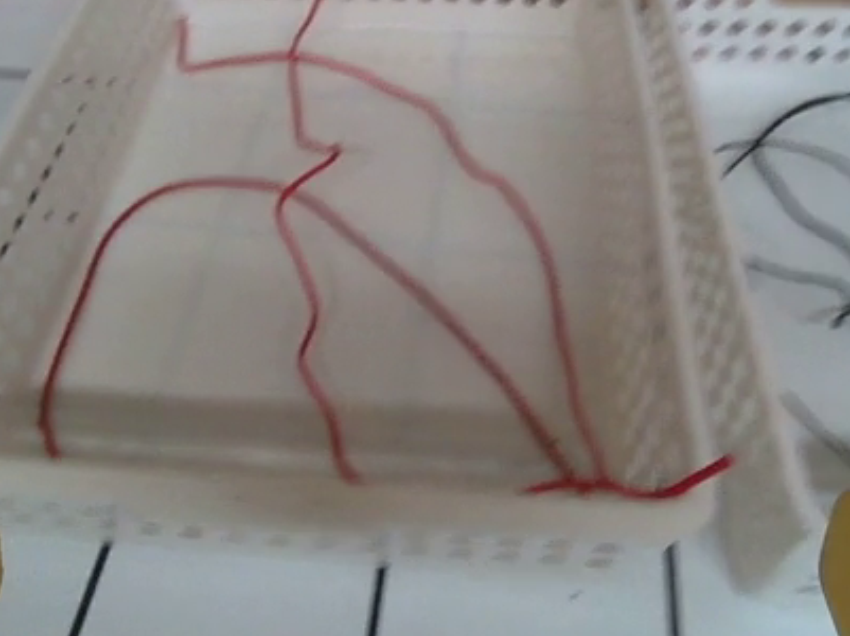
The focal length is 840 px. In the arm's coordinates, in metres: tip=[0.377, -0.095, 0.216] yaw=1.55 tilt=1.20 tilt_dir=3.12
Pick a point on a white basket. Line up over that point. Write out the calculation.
White basket: pixel (191, 431)
Spot straight below the gripper: below the picture
Gap right in the picture ≈ -0.082 m
Gap up in the picture ≈ 0.121 m
Picture right, in the arm's axes = (cos(yaw), sin(yaw)) = (cos(1.55), sin(1.55)) = (0.021, 1.000)
Picture up, in the arm's axes = (-sin(yaw), cos(yaw)) = (-1.000, 0.021)
Move = gap right × picture right + gap up × picture up = -0.082 × (0.021, 1.000) + 0.121 × (-1.000, 0.021) = (-0.123, -0.079) m
New position = tip + move = (0.377, -0.095) + (-0.123, -0.079) = (0.254, -0.174) m
Length of the move = √((-0.123)² + (-0.079)²) = 0.146 m
Lined up before moving (within 0.02 m)? 0.146 ≥ 0.02, so no
